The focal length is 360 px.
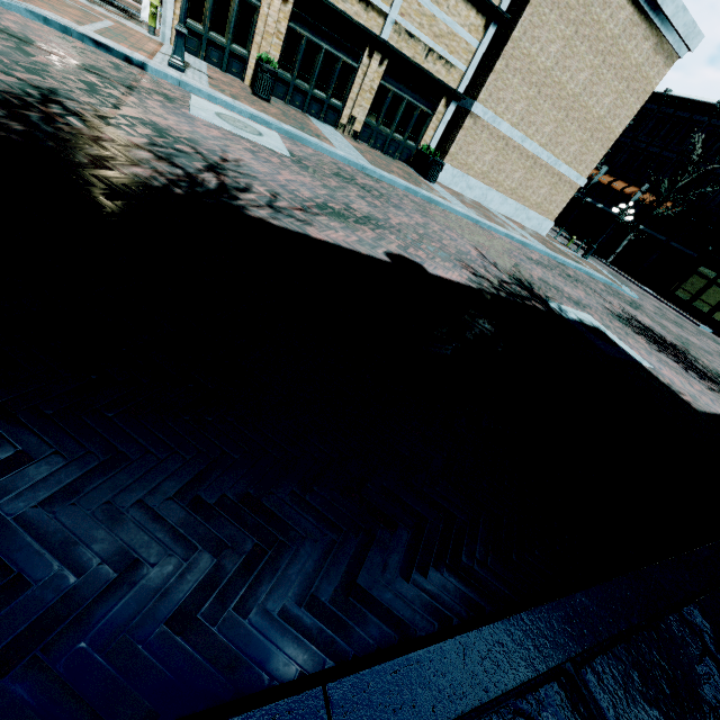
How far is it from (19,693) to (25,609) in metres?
0.23

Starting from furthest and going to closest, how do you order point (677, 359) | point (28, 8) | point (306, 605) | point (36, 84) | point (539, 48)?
point (539, 48)
point (677, 359)
point (28, 8)
point (36, 84)
point (306, 605)

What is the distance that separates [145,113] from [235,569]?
7.09 metres

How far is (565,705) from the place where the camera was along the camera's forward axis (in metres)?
1.59

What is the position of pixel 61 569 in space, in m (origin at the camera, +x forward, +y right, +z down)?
(1.31, -1.09, 0.76)

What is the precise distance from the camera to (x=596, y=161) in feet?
66.4

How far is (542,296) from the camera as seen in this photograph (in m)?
8.81

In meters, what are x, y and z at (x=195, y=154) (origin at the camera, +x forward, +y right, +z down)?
(5.34, -2.44, -3.05)

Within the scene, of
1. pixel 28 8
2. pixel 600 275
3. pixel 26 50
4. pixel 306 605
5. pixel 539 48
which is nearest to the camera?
pixel 306 605

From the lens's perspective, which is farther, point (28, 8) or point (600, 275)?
point (600, 275)

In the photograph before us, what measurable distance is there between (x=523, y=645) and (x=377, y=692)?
0.82 metres

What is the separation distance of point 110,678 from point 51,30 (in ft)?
35.7

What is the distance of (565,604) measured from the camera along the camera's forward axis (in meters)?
1.99

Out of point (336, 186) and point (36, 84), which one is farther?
point (336, 186)

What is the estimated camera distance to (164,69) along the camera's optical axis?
847cm

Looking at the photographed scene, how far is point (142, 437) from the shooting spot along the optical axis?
1807 millimetres

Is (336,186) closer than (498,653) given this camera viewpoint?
No

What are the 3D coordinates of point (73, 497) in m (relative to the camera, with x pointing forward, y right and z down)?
(1.49, -1.18, 0.57)

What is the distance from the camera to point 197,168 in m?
4.96

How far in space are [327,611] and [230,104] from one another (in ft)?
35.7

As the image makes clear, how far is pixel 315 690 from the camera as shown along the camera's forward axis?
125 cm

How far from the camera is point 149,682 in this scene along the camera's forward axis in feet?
3.93

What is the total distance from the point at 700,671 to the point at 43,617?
327 centimetres
